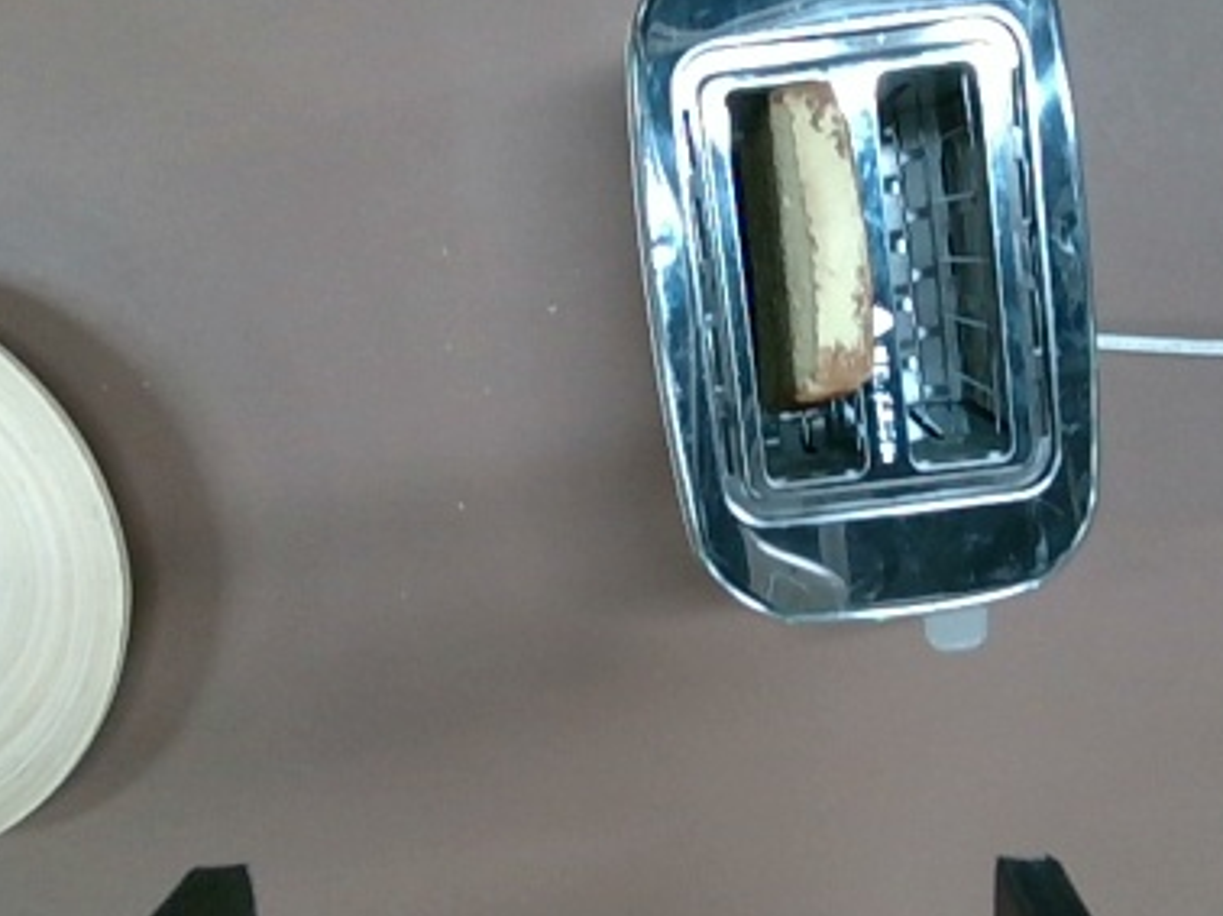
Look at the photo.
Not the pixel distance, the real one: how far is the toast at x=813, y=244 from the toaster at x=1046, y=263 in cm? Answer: 9.2 cm
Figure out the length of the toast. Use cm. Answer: 10.1 cm
